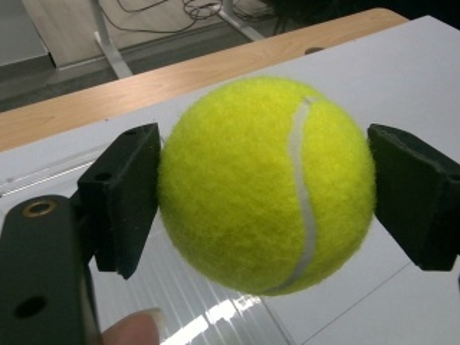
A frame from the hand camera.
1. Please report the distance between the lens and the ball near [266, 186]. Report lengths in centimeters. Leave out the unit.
8.1
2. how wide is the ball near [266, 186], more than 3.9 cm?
yes
